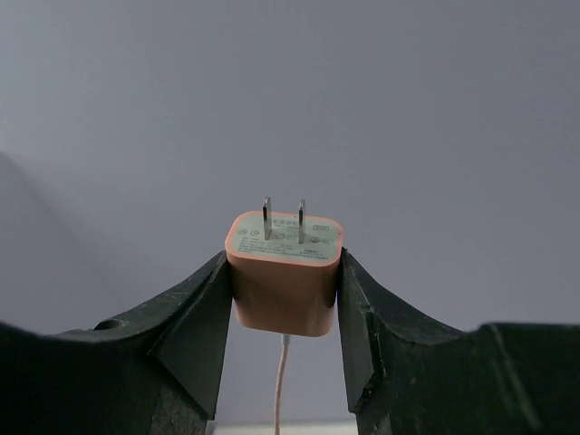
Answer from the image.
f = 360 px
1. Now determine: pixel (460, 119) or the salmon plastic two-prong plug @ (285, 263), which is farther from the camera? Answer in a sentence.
Of pixel (460, 119) and the salmon plastic two-prong plug @ (285, 263), the one with the larger depth is pixel (460, 119).
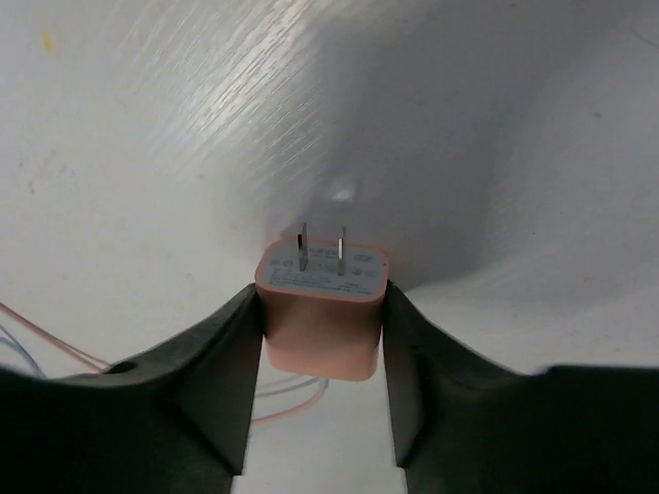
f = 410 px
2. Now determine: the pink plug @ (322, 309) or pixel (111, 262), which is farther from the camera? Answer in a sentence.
Of the pink plug @ (322, 309) and pixel (111, 262), the one with the larger depth is pixel (111, 262).
